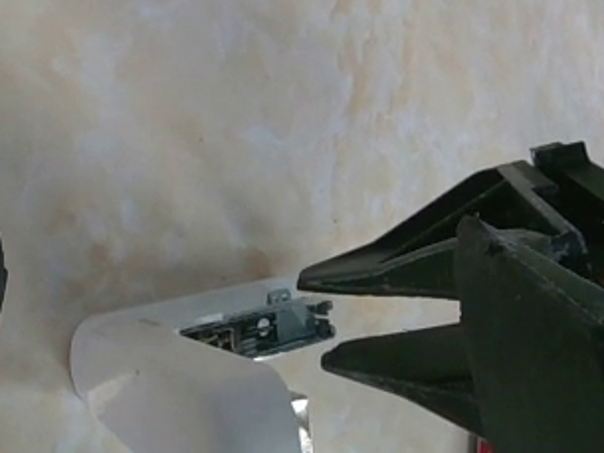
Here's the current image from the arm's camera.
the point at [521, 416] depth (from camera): 120mm
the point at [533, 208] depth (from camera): 219mm
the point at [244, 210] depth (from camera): 308mm
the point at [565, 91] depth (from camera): 561mm
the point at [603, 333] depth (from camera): 95mm
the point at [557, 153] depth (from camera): 255mm
